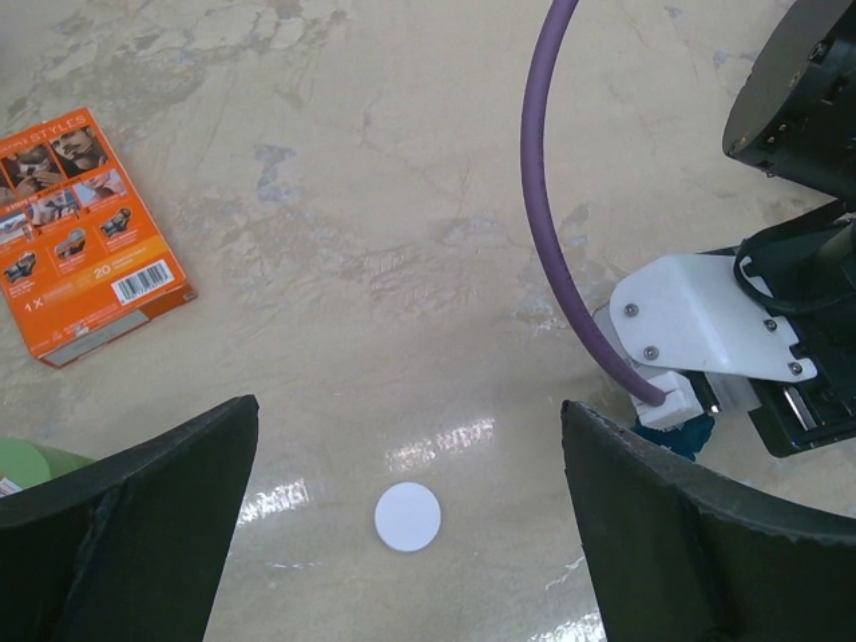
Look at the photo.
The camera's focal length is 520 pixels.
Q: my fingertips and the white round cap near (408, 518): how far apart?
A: 7.0 inches.
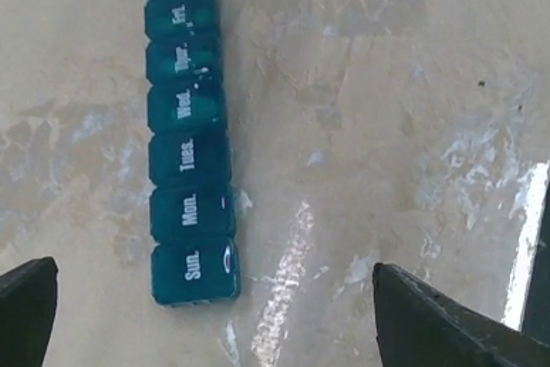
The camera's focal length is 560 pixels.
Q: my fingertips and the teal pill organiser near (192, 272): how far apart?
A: 4.1 inches.
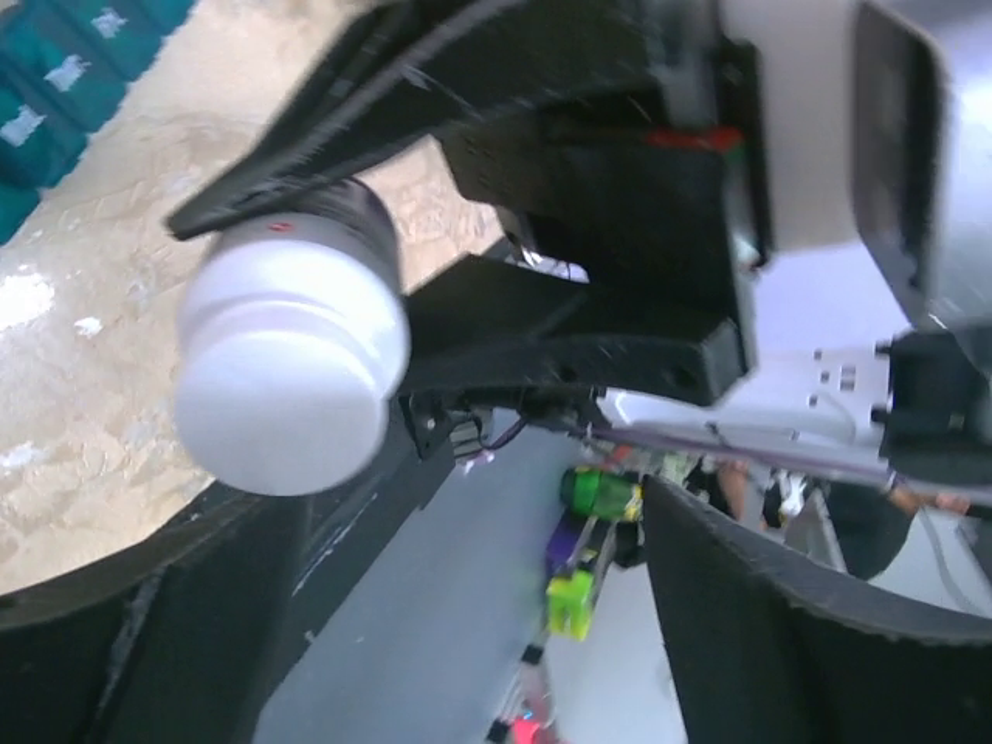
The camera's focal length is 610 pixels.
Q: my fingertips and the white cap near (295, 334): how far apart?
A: 2.4 inches.
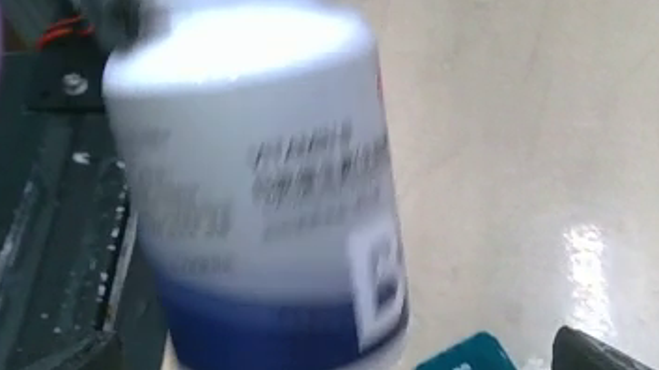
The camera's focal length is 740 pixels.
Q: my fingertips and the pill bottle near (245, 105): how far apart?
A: 2.3 inches.
